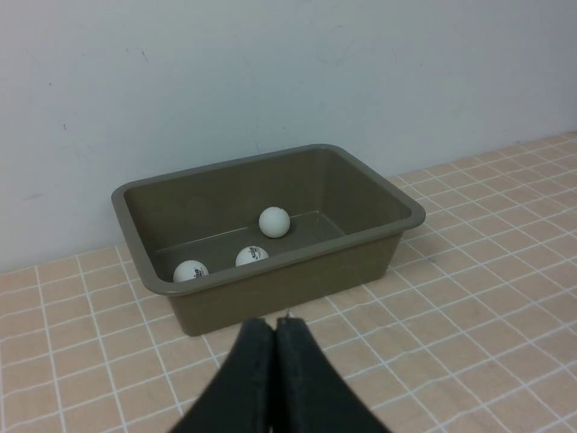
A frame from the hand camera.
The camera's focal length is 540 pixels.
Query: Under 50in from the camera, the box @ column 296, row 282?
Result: yes
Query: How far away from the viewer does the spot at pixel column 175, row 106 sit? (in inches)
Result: I'd estimate 25.4in.
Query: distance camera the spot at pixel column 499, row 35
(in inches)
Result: Around 31.7in.
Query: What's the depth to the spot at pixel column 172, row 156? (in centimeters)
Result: I'd say 67.6cm.
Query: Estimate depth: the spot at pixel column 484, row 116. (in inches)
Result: Its depth is about 34.5in.
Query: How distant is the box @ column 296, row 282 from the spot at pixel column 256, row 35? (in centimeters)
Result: Straight line: 29.8cm.
